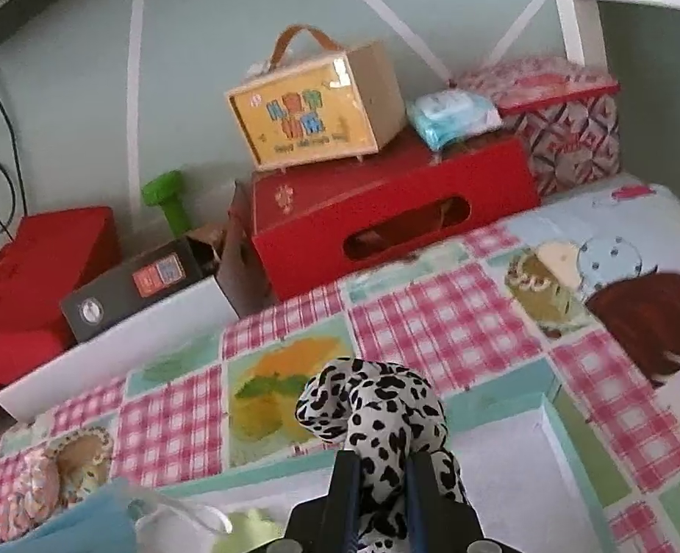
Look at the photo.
Question: what depth is the black-and-white spotted scrunchie seen at (x=369, y=408) at
a. 12.4 centimetres
b. 54.5 centimetres
c. 26.0 centimetres
Answer: a

Question: what depth is the spot at (x=161, y=126) at
a. 66.3 centimetres
b. 16.2 centimetres
c. 134.1 centimetres
d. 32.8 centimetres
Answer: a

Question: what depth is the spot at (x=245, y=310) at
a. 50.4 centimetres
b. 102.5 centimetres
Answer: a

Question: what depth is the spot at (x=347, y=205) at
a. 85.0 centimetres
b. 49.4 centimetres
Answer: b

Question: what depth is the spot at (x=473, y=383) at
a. 28.4 centimetres
b. 50.8 centimetres
c. 163.0 centimetres
d. 91.0 centimetres
Answer: a

